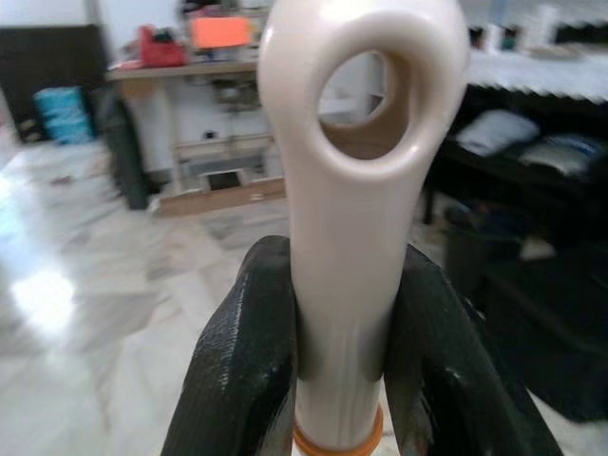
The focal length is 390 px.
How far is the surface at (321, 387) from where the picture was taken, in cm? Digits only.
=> 8
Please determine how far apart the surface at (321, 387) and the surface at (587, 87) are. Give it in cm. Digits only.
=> 127
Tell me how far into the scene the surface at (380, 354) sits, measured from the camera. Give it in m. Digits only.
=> 0.08
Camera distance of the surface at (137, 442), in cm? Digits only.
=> 85
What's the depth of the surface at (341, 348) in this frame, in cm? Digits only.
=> 7
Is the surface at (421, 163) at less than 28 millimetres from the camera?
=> no
